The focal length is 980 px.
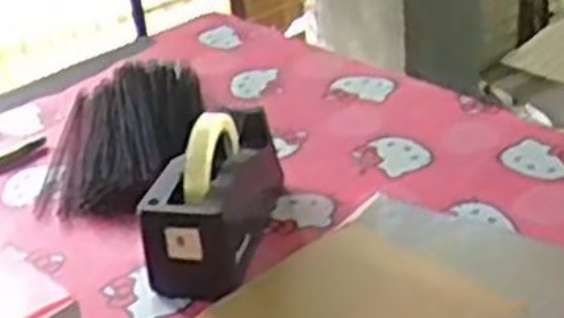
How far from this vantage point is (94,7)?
6.691ft

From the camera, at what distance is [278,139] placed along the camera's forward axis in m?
1.117

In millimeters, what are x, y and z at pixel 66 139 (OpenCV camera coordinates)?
(-249, -23, 1125)

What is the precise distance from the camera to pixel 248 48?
1369 millimetres

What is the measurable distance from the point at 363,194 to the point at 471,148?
0.149m

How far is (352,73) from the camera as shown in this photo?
125.5 cm

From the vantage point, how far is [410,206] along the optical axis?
967 mm

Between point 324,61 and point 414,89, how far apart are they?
167 mm

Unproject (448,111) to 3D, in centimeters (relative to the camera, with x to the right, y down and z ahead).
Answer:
(19.3, -5.5, 114.2)

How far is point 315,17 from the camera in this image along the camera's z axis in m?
2.526

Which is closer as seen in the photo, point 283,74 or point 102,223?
point 102,223

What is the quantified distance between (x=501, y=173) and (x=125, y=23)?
1.239 m

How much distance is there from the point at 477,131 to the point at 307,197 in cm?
23.3

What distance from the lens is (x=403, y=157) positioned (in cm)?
107.5

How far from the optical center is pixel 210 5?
221.2 cm

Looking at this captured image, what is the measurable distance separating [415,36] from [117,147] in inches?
64.59

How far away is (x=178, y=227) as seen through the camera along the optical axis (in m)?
0.835

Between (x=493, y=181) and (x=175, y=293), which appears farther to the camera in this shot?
(x=493, y=181)

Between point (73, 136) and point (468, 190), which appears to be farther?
point (73, 136)

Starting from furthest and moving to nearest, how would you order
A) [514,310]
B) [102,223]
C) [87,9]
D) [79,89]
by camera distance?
[87,9] > [79,89] > [102,223] > [514,310]

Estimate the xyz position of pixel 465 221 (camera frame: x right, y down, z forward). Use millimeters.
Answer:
(173, 58, 932)

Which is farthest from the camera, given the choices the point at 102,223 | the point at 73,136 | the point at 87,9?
the point at 87,9

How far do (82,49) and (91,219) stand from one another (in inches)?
43.92
